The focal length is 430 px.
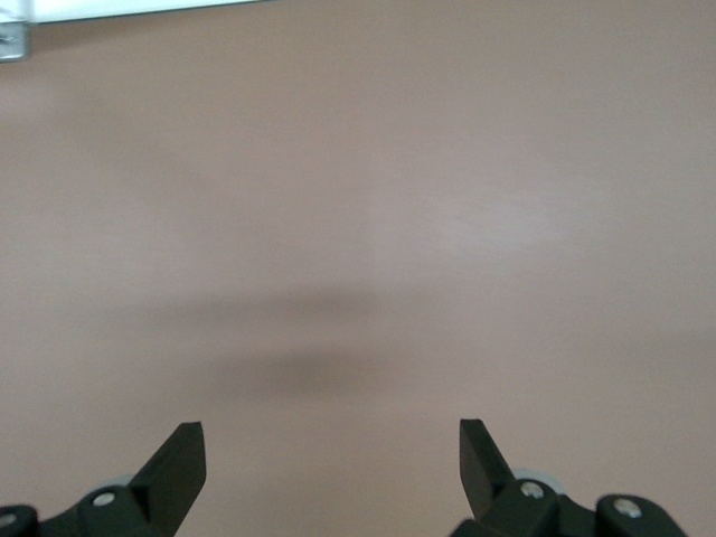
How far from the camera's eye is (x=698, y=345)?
441 millimetres

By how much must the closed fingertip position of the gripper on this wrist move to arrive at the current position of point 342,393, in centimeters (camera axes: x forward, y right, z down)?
(31.8, -0.9, 7.7)

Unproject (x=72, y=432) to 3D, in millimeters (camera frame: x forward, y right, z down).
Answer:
(515, -347, 195)

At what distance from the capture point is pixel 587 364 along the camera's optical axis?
452 millimetres

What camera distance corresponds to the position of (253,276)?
48.8 cm

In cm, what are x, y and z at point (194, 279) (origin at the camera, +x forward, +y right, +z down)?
(49.5, -19.1, 1.0)

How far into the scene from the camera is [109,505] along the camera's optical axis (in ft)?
0.333

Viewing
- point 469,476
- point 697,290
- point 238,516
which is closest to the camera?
point 469,476

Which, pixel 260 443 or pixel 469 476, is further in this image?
pixel 260 443

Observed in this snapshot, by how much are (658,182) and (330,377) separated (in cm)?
40.1

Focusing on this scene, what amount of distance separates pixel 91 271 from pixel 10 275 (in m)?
0.104

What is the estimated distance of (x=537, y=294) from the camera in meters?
0.456

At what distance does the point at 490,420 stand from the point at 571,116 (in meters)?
0.331

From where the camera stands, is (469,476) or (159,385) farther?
(159,385)

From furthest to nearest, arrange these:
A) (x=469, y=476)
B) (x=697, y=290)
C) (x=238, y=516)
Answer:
(x=238, y=516) > (x=697, y=290) > (x=469, y=476)

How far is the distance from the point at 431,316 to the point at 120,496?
387mm

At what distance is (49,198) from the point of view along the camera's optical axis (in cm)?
51.0

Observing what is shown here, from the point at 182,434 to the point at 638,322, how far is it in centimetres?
46.4

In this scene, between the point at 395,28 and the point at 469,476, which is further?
the point at 395,28

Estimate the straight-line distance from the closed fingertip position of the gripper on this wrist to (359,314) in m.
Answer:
0.313

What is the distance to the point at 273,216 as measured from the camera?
1.585ft

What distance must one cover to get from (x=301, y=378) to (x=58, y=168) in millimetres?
380

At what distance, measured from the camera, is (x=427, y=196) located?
46.5 cm

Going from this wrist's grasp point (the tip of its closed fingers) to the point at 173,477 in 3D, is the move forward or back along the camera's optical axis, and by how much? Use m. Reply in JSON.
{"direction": "back", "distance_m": 0.038}

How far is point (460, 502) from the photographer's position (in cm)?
47.1

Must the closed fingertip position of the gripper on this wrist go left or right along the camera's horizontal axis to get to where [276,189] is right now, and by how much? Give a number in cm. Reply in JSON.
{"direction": "left", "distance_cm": 8.2}

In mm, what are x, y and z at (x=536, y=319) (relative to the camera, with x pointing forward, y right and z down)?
(457, 186, 52)
